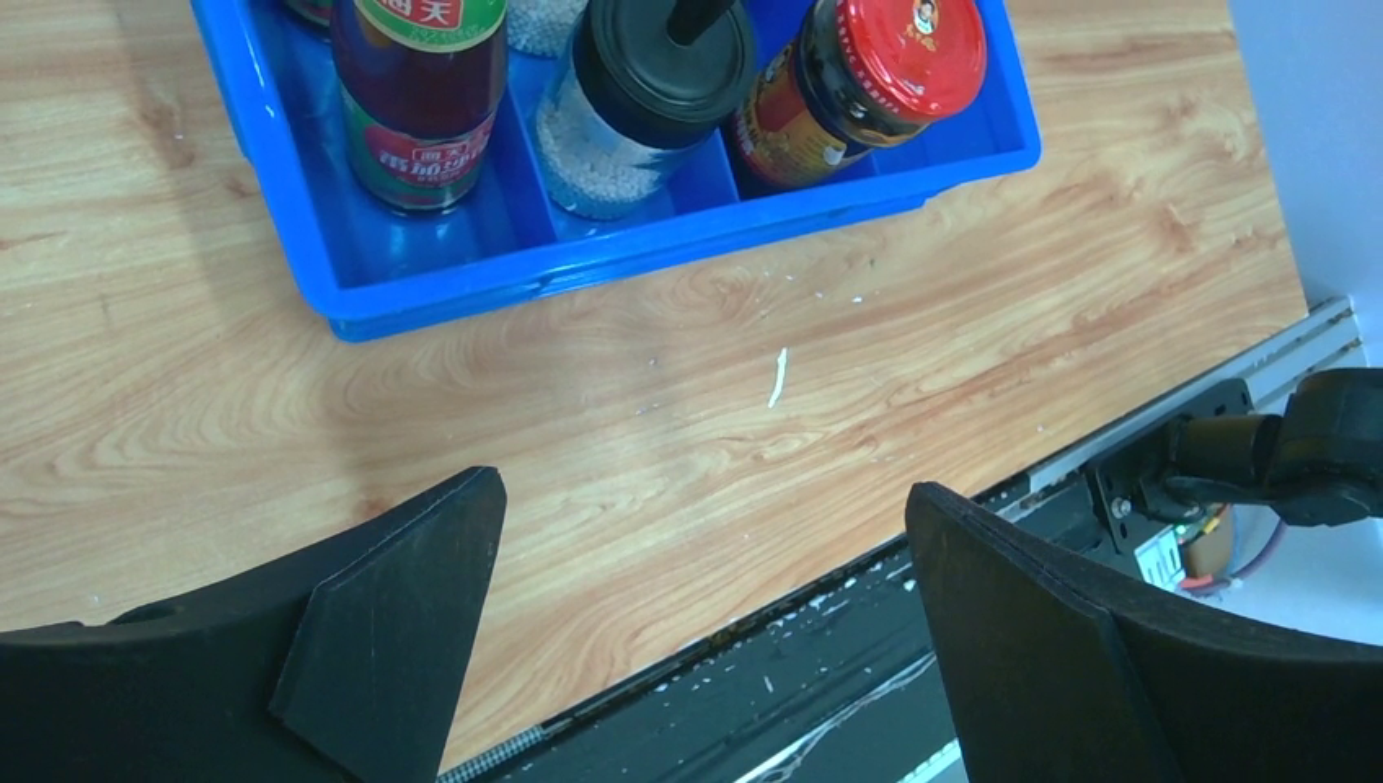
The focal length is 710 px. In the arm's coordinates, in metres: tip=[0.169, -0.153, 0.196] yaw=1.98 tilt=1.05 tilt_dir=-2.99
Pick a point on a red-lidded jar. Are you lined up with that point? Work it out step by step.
Red-lidded jar: pixel (876, 74)
Going straight down, the gripper lands at: (529, 481)
Offset right in the image ≈ 0.084 m
Offset up in the image ≈ 0.143 m
Image right, in the arm's axes = (cos(yaw), sin(yaw)) = (cos(1.98), sin(1.98)) = (-0.398, 0.917)
Image up, in the arm's axes = (-sin(yaw), cos(yaw)) = (-0.917, -0.398)
Move = offset right × image right + offset up × image up = 0.084 × (-0.398, 0.917) + 0.143 × (-0.917, -0.398) = (-0.165, 0.020) m
Target = tip + move = (0.169, -0.153) + (-0.165, 0.020) = (0.004, -0.133) m
Length of the move = √((-0.165)² + 0.020²) = 0.166 m
Lined up (within 0.02 m)? 0.166 ≥ 0.02, so no
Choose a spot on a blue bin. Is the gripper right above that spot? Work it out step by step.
Blue bin: pixel (560, 256)
Going straight down, the gripper lands at: (529, 481)
Offset right in the image ≈ -0.011 m (measured in the arm's xy plane; from this camera angle, the point appears right of the landing spot)
Offset up in the image ≈ 0.078 m
Image right, in the arm's axes = (cos(yaw), sin(yaw)) = (cos(1.98), sin(1.98)) = (-0.398, 0.917)
Image up, in the arm's axes = (-sin(yaw), cos(yaw)) = (-0.917, -0.398)
Move = offset right × image right + offset up × image up = -0.011 × (-0.398, 0.917) + 0.078 × (-0.917, -0.398) = (-0.067, -0.041) m
Target = tip + move = (0.169, -0.153) + (-0.067, -0.041) = (0.102, -0.194) m
Length of the move = √((-0.067)² + (-0.041)²) = 0.079 m
Lined up (within 0.02 m)? 0.079 ≥ 0.02, so no
